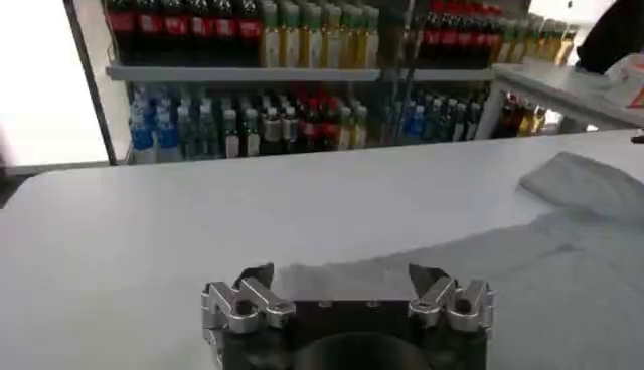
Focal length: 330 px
Where along the depth axis is the point at (423, 73), counting from the camera? Roughly is fine. -> approximately 1272 millimeters
What's the z-distance of the point at (272, 153) from the camera? Roughly is fine. -> approximately 1256 millimeters
Depth to the shirt at (524, 261), please. Roughly is fine. -> approximately 311 millimeters
